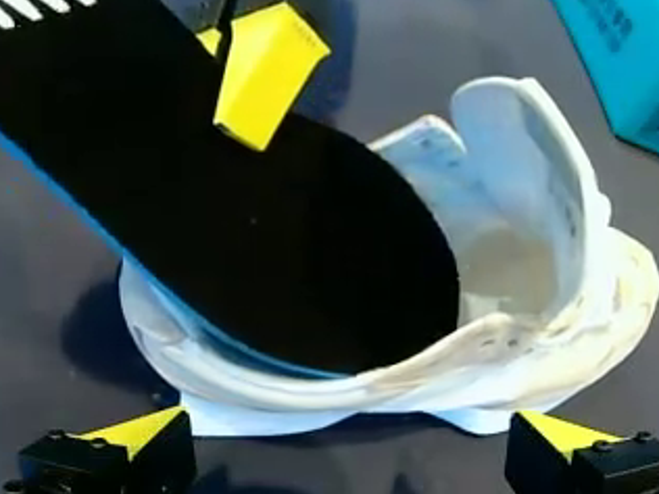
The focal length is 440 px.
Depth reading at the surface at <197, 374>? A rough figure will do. About 0.13 m.
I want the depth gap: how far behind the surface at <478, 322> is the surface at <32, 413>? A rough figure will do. The surface at <32, 413> sits 0.07 m further back.
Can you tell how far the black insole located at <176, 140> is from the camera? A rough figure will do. Around 0.10 m.
